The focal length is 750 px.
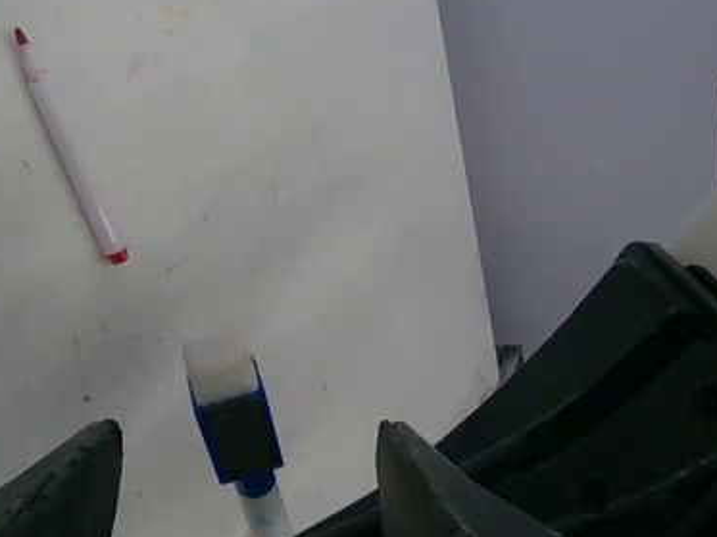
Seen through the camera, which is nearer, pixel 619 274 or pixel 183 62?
pixel 619 274

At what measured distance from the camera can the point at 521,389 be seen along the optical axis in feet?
0.64

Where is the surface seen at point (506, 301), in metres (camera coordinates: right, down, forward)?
(0.144, 0.033, 0.755)

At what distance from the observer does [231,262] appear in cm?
35.0

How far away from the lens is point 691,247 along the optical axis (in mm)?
201

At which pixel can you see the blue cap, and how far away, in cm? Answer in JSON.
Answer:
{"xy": [237, 426], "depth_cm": 13.8}

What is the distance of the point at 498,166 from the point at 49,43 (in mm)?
507

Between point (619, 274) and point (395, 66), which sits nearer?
point (619, 274)

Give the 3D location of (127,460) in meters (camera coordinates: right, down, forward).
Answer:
(-0.090, 0.075, 0.281)

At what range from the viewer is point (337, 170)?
452 millimetres

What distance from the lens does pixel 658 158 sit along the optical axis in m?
0.66

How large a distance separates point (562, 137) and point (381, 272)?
0.879ft

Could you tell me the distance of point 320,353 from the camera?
0.42 m

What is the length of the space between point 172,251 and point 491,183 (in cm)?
45.6

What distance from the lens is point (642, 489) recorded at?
0.17m

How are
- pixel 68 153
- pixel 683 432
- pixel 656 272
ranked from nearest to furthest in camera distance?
pixel 683 432 < pixel 656 272 < pixel 68 153

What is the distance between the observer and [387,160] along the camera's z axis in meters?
0.52

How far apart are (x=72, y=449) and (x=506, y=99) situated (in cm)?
61.6
